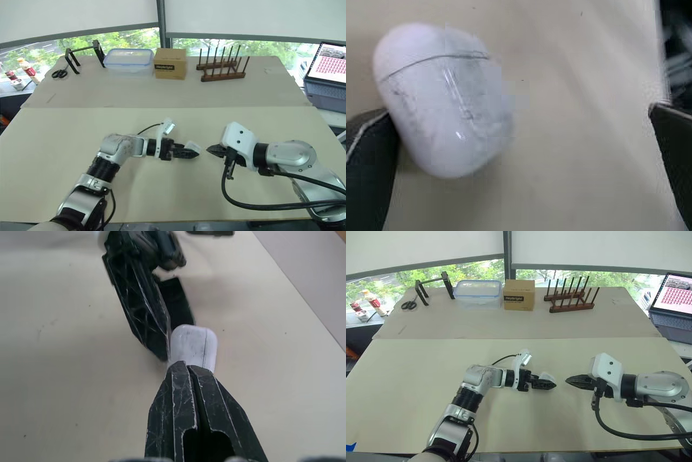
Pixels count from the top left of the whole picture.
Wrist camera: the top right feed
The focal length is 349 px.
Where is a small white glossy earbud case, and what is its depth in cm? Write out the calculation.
Location: (445, 98)
Edge pixels: (411, 23), (483, 165)
Size in the image = sqrt((483 - 411)^2 + (165 - 23)^2) = 159 px
Actual size ≈ 4.2 cm
Depth = focal length * actual size / size in the image = 349 * 4.2 / 159 = 9.2 cm
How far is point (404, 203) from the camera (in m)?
0.09
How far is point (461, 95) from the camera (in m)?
0.09
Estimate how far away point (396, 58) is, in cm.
8.5
